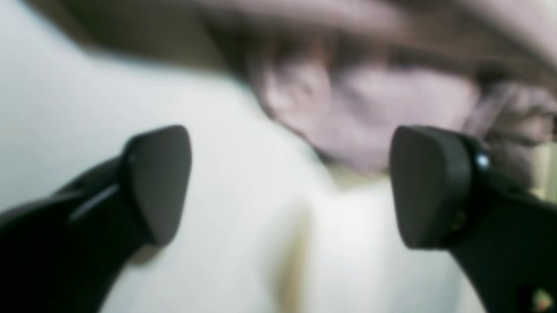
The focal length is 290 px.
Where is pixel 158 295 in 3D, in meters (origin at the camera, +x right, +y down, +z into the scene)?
(-0.046, 0.053, 0.113)

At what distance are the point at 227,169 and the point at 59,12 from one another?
0.257ft

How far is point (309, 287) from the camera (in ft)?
0.499

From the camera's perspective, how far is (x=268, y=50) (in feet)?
0.442

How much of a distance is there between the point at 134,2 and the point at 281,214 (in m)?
0.106

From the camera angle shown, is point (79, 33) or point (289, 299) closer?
point (79, 33)

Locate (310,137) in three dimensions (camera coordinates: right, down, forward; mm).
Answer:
(17, -10, 153)

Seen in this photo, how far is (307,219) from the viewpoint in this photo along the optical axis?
0.502 ft

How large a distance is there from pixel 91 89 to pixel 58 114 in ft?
0.042

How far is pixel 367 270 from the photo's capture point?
7.00 inches

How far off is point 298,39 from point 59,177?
4.31 inches

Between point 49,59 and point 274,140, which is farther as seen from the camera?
point 274,140

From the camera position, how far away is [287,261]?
0.476 ft

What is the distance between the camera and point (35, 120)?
9.5 cm

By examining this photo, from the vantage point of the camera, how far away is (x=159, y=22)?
4.45 inches

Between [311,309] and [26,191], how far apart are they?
0.133m

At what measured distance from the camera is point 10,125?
0.092 meters

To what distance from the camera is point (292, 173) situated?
14.9cm

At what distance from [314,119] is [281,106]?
0.022 meters

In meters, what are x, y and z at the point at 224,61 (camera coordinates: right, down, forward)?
(-0.023, -0.041, 0.128)
